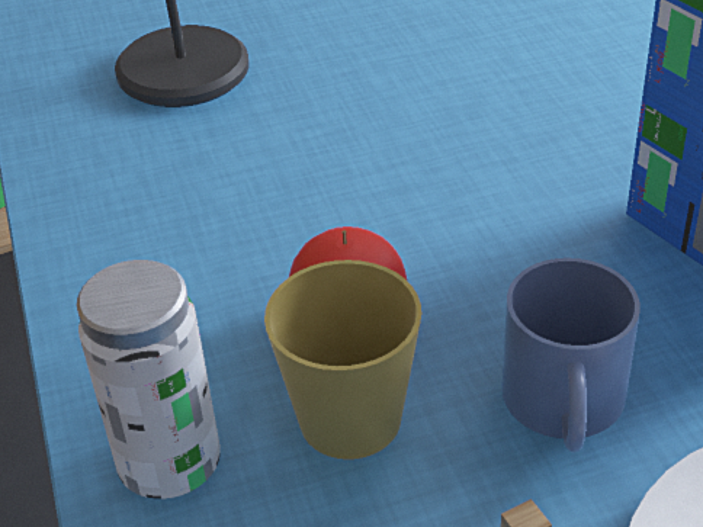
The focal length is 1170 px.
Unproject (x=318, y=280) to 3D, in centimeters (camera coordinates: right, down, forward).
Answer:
(-2.0, 1.0, 70.5)

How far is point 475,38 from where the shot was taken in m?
1.063

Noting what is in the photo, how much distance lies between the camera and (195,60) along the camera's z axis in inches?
40.20

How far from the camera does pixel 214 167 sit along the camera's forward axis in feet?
3.063

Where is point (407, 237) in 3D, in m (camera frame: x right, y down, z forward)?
(0.041, -0.019, 0.859)

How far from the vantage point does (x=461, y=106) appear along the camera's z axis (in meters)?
0.982

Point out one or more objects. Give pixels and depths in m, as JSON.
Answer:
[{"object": "mug", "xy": [561, 370], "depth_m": 0.673}, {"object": "jar", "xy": [148, 376], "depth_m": 0.619}]

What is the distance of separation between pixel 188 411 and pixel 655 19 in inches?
15.34

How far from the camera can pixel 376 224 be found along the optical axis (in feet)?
2.861

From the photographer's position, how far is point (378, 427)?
69.0 cm

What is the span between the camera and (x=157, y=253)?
859 mm

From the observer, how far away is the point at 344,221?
0.876 metres

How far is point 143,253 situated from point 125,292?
24.2 cm
